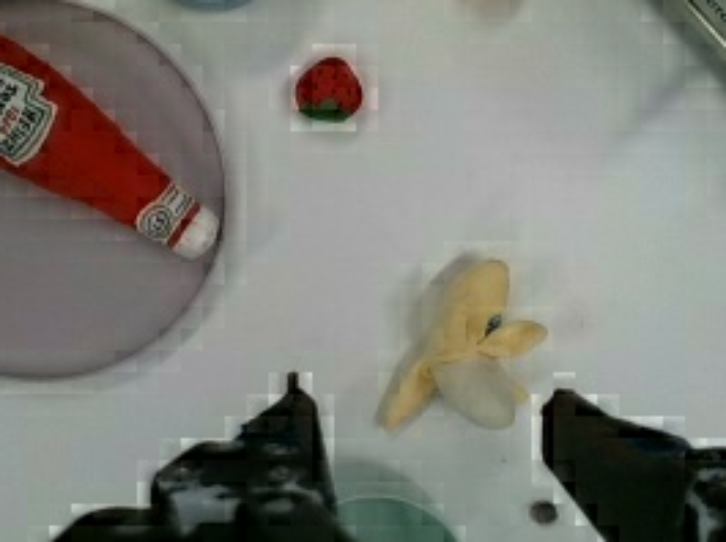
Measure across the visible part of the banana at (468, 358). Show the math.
Actual size ≈ 7.1 cm
Endpoints: (427, 335), (518, 386)
Apparent size = √((518 − 427)² + (386 − 335)²) = 104 px
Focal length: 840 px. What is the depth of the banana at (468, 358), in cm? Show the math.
Depth = focal length × actual size ÷ apparent size = 840 × 7.1 ÷ 104 = 57.3 cm
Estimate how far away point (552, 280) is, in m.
0.575
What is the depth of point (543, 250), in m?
0.576
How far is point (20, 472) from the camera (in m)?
0.571
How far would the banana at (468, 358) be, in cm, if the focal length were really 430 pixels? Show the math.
Depth = focal length × actual size ÷ apparent size = 430 × 7.1 ÷ 104 = 29.4 cm
